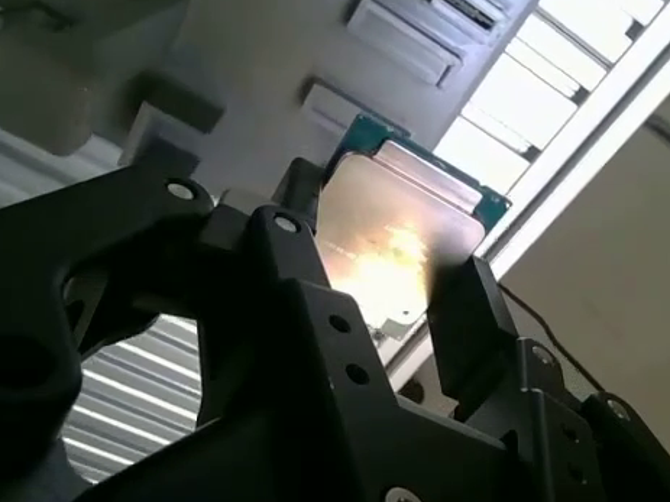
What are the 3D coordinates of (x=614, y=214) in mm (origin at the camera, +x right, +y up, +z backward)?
(616, 80, -1224)

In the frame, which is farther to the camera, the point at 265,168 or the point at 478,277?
the point at 265,168

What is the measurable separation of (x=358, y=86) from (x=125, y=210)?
22.1 centimetres

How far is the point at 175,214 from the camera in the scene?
10.3cm

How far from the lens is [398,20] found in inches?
10.69

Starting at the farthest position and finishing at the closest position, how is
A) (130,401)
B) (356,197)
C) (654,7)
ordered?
(130,401) > (654,7) > (356,197)

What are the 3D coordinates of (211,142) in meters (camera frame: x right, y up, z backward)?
(-0.067, 0.060, -0.318)

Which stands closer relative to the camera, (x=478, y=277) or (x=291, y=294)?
(x=291, y=294)

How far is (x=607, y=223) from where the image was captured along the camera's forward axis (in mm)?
1235

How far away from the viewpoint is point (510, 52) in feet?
0.959

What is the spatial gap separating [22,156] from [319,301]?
0.310 m

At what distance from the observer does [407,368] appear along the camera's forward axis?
407 millimetres

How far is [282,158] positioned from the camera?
322 mm

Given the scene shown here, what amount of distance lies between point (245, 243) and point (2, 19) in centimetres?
21.9

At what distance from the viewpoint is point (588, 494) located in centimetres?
7.8

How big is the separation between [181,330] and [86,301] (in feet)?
1.053

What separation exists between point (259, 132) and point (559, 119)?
16.5 centimetres

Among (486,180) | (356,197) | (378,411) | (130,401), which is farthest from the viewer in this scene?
(130,401)

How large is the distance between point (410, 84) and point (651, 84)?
0.429ft

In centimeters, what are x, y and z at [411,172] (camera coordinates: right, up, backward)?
(1.7, 1.8, -12.9)

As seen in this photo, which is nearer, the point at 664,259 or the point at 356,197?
the point at 356,197

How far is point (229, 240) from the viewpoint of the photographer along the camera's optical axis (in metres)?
0.108

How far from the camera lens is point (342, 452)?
6.5 cm
